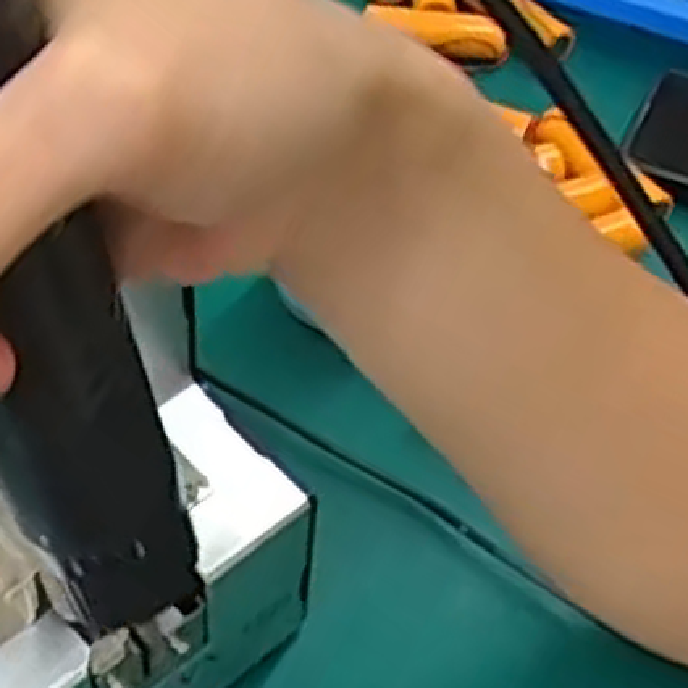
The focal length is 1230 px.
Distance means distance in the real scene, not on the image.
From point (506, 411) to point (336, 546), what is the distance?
167mm

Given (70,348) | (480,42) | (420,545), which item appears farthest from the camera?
(480,42)

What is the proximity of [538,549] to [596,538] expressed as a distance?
0.076ft

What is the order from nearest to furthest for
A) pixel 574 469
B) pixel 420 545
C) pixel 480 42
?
pixel 574 469
pixel 420 545
pixel 480 42

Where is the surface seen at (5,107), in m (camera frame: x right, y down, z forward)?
(-0.047, -0.032, 0.165)

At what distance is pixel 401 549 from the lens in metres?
0.440

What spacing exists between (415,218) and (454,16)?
1.263 ft

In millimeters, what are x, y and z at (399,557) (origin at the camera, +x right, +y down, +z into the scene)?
(19, 73, 438)

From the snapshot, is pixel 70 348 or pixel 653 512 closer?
pixel 70 348

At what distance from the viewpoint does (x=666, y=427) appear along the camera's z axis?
29.9cm

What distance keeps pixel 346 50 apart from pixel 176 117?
0.051 metres

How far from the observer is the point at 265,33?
193 millimetres

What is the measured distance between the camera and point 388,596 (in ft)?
1.418

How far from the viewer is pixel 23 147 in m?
0.166

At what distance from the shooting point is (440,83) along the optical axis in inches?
9.40

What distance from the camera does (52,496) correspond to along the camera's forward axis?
24.1cm

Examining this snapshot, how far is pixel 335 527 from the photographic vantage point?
44.1cm

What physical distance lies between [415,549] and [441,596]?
1.8 centimetres

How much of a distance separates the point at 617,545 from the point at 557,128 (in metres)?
0.281

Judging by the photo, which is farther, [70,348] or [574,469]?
[574,469]

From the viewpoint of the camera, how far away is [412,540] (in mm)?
441

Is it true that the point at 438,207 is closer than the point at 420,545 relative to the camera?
Yes

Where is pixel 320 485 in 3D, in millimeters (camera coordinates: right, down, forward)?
(-9, 49, 445)
